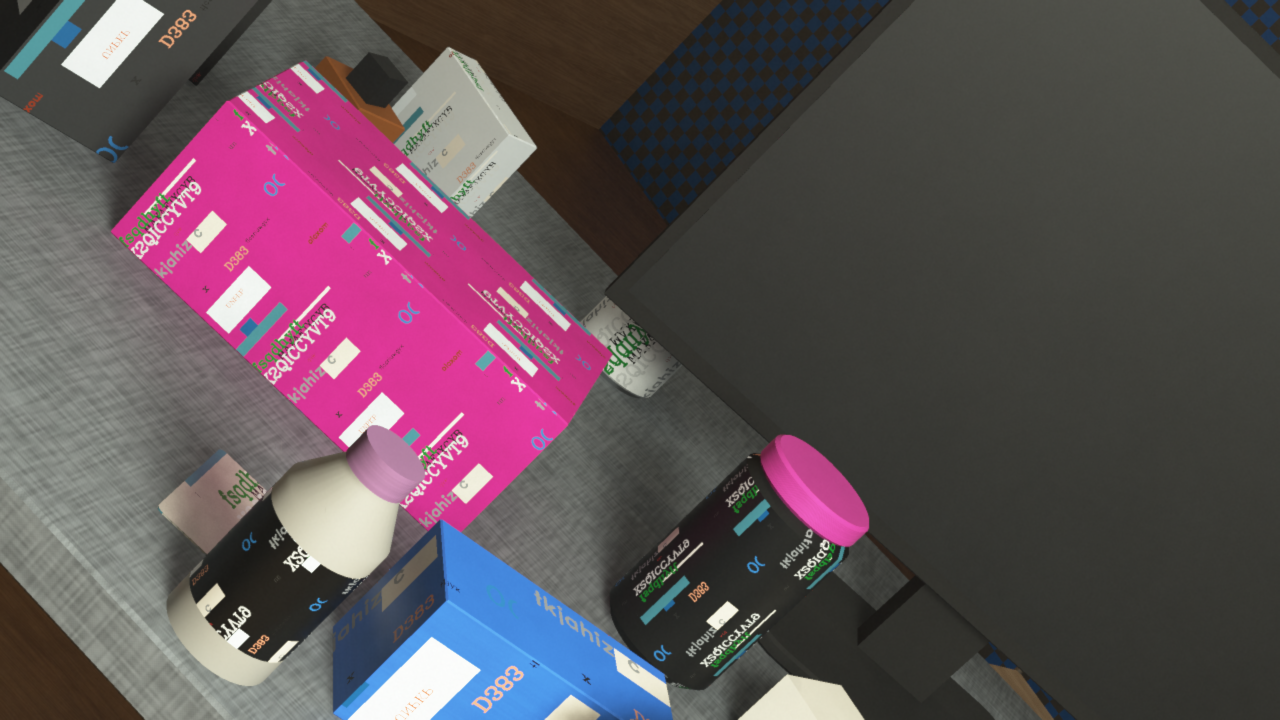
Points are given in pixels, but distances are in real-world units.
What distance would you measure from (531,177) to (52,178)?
135.91 inches

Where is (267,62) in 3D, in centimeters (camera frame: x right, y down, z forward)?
(-23.2, -18.5, 158.2)

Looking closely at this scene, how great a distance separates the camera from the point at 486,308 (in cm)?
126.2

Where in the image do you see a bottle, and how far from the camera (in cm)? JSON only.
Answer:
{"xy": [294, 557], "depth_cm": 99.3}

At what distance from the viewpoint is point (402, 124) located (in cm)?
160.9

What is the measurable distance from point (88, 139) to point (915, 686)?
2.015ft

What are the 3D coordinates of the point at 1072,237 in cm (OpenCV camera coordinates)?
(24.7, -7.0, 145.2)

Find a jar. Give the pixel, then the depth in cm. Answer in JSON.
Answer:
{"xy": [738, 563], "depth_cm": 130.0}

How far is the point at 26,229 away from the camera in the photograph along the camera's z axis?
1176 mm

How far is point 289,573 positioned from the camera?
995mm

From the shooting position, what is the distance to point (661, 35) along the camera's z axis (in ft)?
16.86

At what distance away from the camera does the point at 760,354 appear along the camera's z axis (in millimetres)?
1490

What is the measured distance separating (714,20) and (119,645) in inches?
166.93

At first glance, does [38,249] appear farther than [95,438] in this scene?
Yes

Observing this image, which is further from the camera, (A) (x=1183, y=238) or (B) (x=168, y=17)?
(A) (x=1183, y=238)

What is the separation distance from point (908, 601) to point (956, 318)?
0.19 m

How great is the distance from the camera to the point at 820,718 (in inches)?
51.99

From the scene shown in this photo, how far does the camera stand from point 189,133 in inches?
55.31

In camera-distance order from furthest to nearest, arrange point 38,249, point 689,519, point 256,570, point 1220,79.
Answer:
point 1220,79 > point 689,519 > point 38,249 > point 256,570
